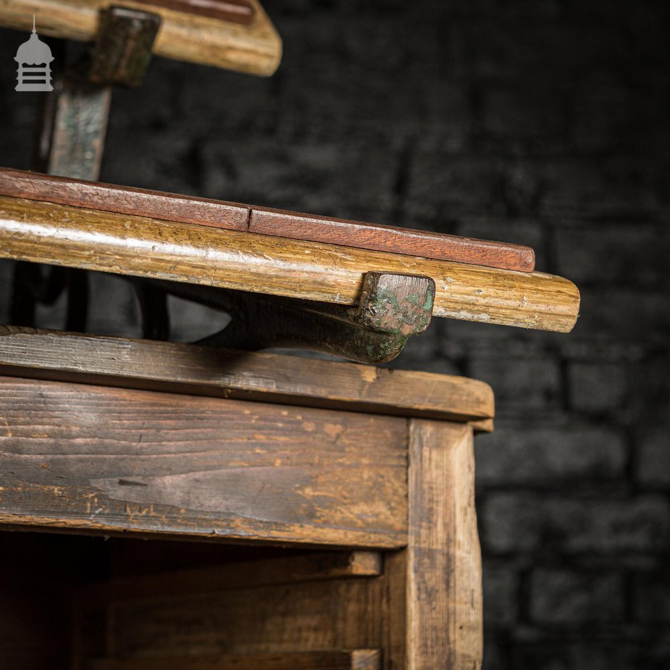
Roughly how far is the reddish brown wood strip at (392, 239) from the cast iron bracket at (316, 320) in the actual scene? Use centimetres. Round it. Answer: 9
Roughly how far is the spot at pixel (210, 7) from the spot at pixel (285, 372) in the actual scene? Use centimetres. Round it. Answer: 33
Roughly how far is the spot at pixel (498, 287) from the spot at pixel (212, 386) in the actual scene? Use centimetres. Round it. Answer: 20
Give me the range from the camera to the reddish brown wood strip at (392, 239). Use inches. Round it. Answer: 34
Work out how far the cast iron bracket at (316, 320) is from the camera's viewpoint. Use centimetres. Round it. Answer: 92
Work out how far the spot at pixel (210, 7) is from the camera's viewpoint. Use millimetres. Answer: 1103
